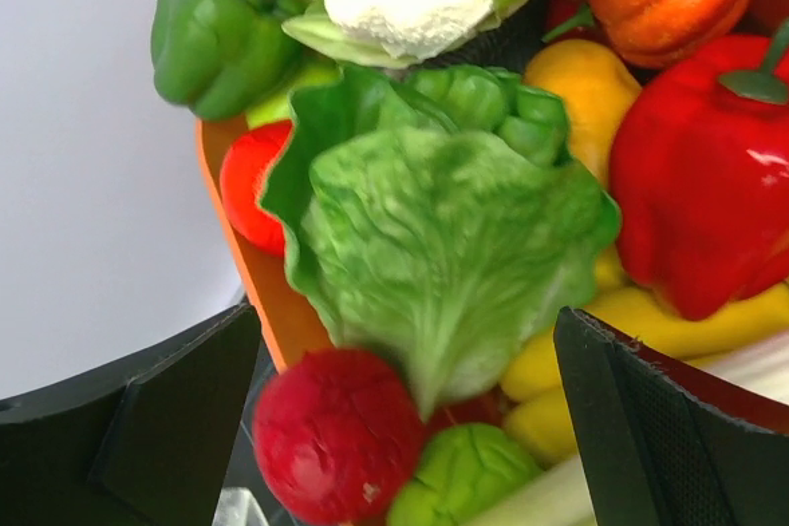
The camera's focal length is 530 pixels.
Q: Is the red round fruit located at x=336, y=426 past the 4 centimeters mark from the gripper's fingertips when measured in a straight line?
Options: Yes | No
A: Yes
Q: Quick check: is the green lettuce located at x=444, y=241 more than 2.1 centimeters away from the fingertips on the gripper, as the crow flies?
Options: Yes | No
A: Yes
